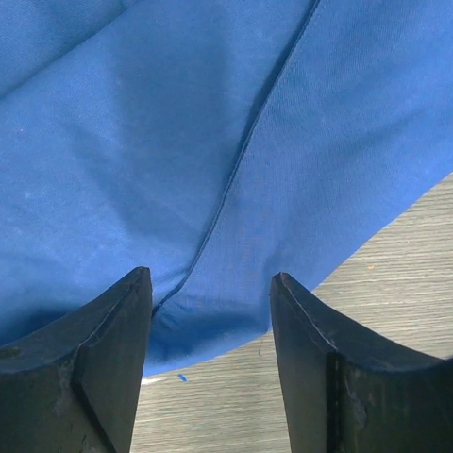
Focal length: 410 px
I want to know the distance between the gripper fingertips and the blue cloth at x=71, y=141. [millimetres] About 85 millimetres from the blue cloth at x=71, y=141.
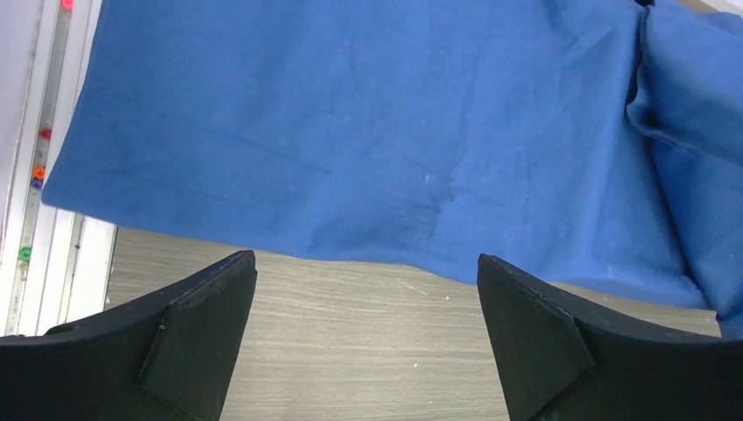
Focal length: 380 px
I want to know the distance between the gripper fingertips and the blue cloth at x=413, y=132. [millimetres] About 216 millimetres from the blue cloth at x=413, y=132.
